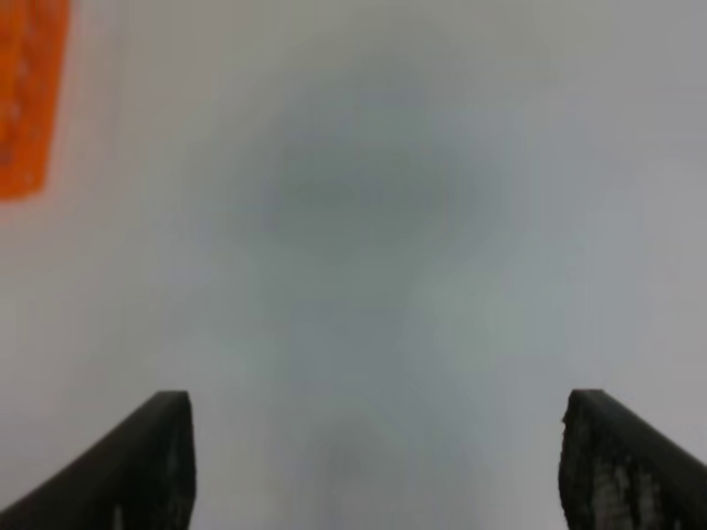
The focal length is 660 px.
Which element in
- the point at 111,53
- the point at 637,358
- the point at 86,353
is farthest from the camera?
the point at 111,53

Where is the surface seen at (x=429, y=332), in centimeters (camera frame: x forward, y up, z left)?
(36.4, -3.5, -4.3)

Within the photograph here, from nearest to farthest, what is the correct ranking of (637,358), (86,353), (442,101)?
(637,358), (86,353), (442,101)

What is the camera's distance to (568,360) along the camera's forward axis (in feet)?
1.148

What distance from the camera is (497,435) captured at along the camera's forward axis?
33.9 cm

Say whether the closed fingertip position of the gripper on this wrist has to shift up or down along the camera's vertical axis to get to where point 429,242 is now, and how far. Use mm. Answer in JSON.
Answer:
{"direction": "up", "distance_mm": 46}

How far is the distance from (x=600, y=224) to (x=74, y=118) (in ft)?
1.127

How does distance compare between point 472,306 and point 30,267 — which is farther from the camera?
point 30,267

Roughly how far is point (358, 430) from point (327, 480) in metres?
0.030

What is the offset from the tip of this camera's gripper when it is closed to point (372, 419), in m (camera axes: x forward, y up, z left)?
(0.230, -0.048, -0.007)

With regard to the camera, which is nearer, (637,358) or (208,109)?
(637,358)

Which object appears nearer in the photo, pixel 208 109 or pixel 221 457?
pixel 221 457

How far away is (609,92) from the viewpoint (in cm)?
41.2

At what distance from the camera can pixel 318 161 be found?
0.416 m

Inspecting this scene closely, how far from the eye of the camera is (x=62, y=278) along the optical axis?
405 mm

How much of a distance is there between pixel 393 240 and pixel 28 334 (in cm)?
22.1

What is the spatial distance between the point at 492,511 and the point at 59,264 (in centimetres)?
28.6

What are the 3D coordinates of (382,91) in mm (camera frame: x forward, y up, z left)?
(432, 116, -20)

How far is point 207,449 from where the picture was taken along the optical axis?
35.4 centimetres

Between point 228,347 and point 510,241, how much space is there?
171mm

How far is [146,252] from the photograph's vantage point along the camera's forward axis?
0.405 m

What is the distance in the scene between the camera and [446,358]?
358 millimetres

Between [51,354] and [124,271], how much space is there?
0.204 ft

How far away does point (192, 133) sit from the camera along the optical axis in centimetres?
43.7

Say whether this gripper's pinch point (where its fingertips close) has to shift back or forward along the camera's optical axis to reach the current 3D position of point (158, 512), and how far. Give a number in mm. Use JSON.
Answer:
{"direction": "back", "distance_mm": 20}

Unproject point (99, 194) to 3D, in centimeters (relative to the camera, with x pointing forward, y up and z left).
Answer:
(42.6, 4.7, 15.9)

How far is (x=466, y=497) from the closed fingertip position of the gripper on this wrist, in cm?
23.1
